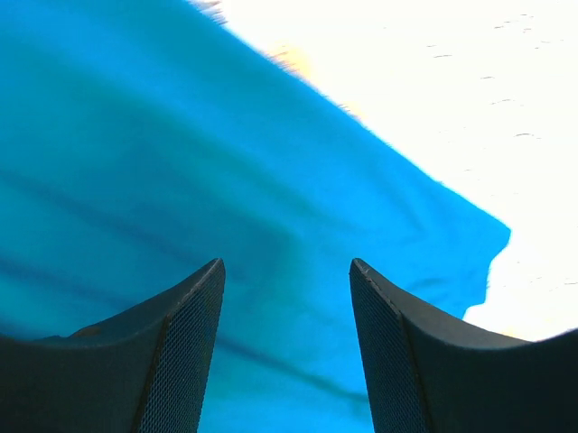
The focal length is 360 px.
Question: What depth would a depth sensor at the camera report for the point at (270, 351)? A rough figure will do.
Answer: The point at (270, 351) sits about 8 inches away.

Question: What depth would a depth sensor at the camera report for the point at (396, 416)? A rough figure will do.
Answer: The point at (396, 416) sits about 3 inches away.

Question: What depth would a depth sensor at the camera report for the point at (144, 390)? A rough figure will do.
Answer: The point at (144, 390) sits about 3 inches away.

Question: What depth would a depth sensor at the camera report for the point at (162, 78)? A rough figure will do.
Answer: The point at (162, 78) sits about 6 inches away.

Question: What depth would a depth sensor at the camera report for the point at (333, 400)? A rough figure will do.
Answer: The point at (333, 400) sits about 9 inches away.

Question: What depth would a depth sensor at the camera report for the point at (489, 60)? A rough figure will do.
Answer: The point at (489, 60) sits about 9 inches away.

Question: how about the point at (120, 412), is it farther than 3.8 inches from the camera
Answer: No

